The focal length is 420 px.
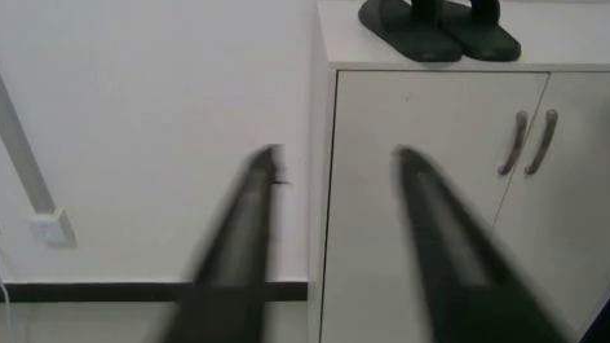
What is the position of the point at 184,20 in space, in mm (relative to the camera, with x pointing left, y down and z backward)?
(197, -245, -677)

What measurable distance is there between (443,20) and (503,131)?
158mm

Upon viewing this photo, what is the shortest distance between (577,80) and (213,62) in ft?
1.749

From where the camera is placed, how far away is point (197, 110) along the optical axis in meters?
0.764

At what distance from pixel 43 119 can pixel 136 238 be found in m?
0.316

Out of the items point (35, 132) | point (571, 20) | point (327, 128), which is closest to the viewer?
point (327, 128)

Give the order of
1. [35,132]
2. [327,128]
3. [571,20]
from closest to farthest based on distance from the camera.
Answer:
[327,128] < [571,20] < [35,132]

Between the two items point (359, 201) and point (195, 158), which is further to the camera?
point (195, 158)

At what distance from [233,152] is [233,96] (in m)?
0.116

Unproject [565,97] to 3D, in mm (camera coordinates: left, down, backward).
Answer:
(-300, -85, -481)

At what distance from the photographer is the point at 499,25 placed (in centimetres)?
51.6

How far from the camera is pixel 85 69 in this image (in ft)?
2.337

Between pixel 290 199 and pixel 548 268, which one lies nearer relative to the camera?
pixel 548 268

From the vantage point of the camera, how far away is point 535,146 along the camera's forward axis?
51.7 cm

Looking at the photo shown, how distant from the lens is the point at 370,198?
0.545 metres

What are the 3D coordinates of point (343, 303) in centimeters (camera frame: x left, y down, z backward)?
(-6.1, 21.4, -67.6)

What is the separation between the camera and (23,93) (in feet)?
2.397

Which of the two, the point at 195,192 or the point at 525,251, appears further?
the point at 195,192

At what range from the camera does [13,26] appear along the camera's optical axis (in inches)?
26.33

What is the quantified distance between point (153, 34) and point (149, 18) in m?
0.025

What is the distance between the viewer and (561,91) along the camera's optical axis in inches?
18.71

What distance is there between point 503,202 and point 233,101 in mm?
474

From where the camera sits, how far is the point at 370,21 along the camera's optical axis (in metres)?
0.520
